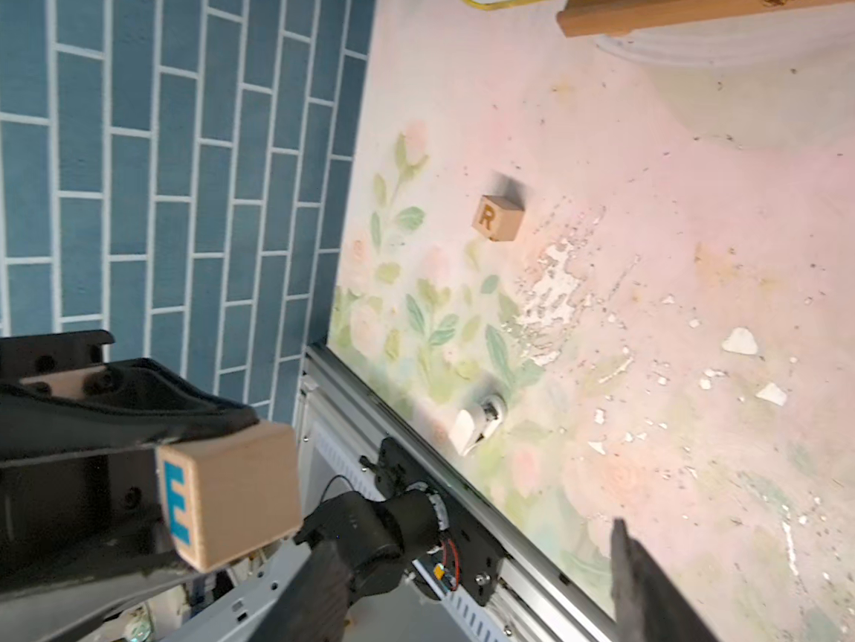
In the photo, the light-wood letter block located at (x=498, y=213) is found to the right of the gripper.
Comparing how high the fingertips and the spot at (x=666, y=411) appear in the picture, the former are lower.
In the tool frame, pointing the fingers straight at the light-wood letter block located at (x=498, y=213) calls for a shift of 2.7cm to the right and 6.4cm down.
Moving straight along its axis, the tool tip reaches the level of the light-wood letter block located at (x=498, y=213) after 35.3cm.
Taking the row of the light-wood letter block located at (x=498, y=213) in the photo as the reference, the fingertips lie below it.
